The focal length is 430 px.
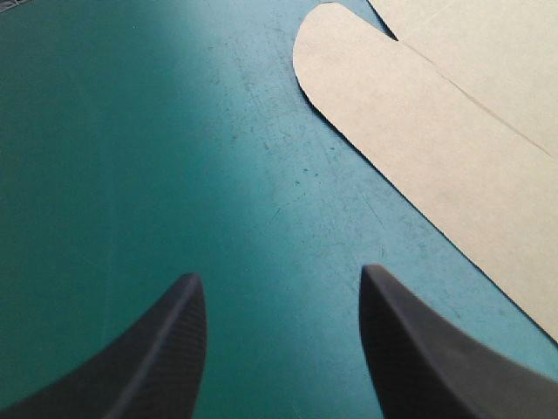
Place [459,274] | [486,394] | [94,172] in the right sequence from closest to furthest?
[486,394]
[459,274]
[94,172]

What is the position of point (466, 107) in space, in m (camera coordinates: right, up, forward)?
(0.158, 0.066, 0.359)

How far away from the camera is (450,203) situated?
31.9cm

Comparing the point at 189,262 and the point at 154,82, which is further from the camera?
the point at 154,82

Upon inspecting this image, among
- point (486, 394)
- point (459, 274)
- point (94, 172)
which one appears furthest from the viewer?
point (94, 172)

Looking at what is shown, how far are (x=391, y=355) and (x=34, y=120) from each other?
0.48m

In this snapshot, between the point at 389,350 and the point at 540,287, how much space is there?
23.5 cm

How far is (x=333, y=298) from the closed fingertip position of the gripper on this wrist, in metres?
0.19

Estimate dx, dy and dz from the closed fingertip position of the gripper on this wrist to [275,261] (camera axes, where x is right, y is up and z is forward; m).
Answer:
(-0.002, -0.024, 0.204)

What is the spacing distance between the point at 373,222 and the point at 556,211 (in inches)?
4.83

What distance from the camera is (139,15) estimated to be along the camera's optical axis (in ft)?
1.73

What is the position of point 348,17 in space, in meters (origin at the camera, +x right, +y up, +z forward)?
(0.075, 0.175, 0.447)

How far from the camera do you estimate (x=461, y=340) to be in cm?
7.9

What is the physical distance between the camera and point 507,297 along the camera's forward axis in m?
0.28

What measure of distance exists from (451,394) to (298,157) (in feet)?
1.02

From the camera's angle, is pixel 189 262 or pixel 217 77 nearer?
pixel 189 262

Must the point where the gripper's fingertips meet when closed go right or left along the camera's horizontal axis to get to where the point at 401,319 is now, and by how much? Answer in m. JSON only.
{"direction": "right", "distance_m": 0.024}

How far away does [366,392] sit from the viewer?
0.878 feet

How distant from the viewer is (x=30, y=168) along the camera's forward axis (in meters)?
0.43

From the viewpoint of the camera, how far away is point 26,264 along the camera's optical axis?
0.37m

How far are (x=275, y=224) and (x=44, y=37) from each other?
0.42 meters

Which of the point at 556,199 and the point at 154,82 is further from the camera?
the point at 154,82

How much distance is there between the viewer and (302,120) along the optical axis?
15.34 inches

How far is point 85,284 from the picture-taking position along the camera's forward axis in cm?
34.9

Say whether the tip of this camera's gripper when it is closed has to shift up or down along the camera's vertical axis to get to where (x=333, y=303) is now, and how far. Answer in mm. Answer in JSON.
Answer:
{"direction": "down", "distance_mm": 48}

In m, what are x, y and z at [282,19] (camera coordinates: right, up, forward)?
(0.008, 0.182, 0.469)

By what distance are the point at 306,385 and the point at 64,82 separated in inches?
16.37
